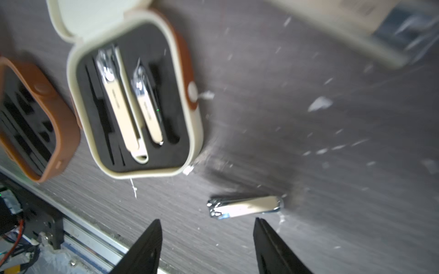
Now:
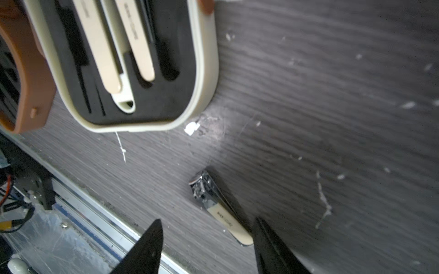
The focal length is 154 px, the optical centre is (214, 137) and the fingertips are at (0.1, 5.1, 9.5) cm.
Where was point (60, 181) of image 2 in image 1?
[72, 220]
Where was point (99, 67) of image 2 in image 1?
[123, 134]
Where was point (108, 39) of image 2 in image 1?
[131, 120]
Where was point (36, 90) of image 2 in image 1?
[65, 147]
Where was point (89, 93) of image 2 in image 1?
[114, 150]
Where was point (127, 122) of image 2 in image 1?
[142, 169]
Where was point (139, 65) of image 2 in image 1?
[152, 134]
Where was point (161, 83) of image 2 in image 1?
[167, 145]
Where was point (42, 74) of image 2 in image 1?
[70, 136]
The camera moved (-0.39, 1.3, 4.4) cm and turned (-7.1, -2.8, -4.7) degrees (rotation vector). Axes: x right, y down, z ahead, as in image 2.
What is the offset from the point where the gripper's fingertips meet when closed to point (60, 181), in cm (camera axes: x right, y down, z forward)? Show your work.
Same point in image 1: (72, 220)
Lens distortion: small
Corrected for the turn = (72, 220) rotated by (7.1, 2.8, 4.7) degrees = (87, 184)
Disparity in x = 87 − 60 = 27 px
Pixels from centre = 87 − 214 = -127 px
Depth = (focal length × move right − pixels from centre × move ahead) / disparity = (154 × (-0.39) − (-127) × 4.4) / 27 = (-60.06 − (-558.8)) / 27 = 498.74 / 27 = 18.5 cm
Right of the camera ≈ -18.5 cm
Down from the camera ≈ 4.9 cm
From the fingertips = (right, down, depth) − fingertips = (-18.5, 4.9, 18.5) − (0.1, 5.1, 9.5) = (-18.6, -0.2, 9.0) cm
Between the fingers? no
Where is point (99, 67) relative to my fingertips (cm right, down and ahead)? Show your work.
Same point in image 1: (123, 134)
Lens distortion: small, but non-square pixels can throw off triangulation
Depth ≈ 8.5 cm
Right of the camera ≈ -6.4 cm
Down from the camera ≈ -3.6 cm
From the fingertips = (right, down, depth) − fingertips = (-6.4, -3.6, 8.5) − (0.1, 5.1, 9.5) = (-6.5, -8.7, -1.0) cm
Between the fingers? no
